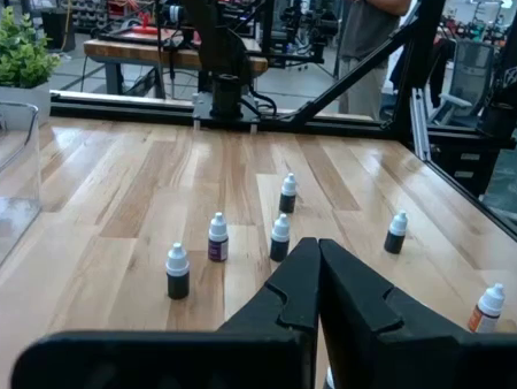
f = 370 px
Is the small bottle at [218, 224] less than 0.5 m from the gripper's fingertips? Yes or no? Yes
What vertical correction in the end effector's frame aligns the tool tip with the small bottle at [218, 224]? 0.092 m down
